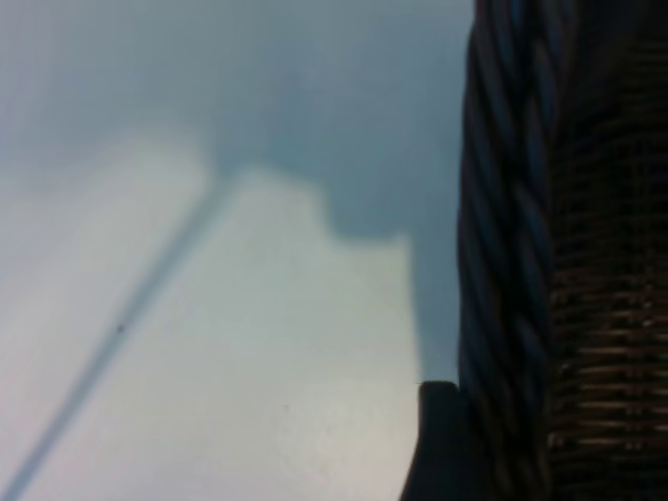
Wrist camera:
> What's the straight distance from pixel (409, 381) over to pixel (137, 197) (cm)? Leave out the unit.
10
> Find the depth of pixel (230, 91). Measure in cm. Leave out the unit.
16
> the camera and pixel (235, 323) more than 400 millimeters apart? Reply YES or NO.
NO.
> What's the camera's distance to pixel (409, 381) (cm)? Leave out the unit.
17
